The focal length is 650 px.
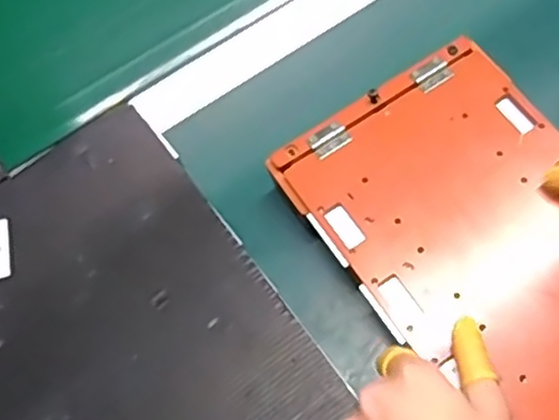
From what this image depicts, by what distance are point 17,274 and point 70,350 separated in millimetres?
69

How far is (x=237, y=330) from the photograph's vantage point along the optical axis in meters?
0.418

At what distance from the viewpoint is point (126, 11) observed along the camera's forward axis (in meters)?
1.135

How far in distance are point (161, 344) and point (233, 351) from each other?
4.8 cm

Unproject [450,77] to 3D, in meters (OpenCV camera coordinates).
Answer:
(0.115, -0.089, 0.436)

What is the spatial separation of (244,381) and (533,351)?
17.5 centimetres

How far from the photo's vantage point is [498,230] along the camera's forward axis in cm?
38.1

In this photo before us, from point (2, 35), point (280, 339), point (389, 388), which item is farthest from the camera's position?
point (2, 35)

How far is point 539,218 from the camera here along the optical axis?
1.250 ft

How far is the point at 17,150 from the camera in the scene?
1.087 metres

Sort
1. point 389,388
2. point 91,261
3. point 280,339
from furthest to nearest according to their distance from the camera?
point 91,261 → point 280,339 → point 389,388

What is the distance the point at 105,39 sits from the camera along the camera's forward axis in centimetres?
113.6

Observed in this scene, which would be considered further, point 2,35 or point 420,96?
point 2,35

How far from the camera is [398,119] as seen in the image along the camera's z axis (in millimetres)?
431

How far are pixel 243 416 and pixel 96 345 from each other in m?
0.109

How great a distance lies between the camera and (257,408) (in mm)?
393

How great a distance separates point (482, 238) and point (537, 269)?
0.037 meters

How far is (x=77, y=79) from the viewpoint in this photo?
1.141 meters

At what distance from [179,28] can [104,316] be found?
825 millimetres

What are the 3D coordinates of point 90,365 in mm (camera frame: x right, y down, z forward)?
(-119, 100, 428)

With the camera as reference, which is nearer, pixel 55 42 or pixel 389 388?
pixel 389 388

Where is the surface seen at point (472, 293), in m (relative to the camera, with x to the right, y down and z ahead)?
(0.113, 0.049, 0.370)

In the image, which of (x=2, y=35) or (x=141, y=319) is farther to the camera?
(x=2, y=35)
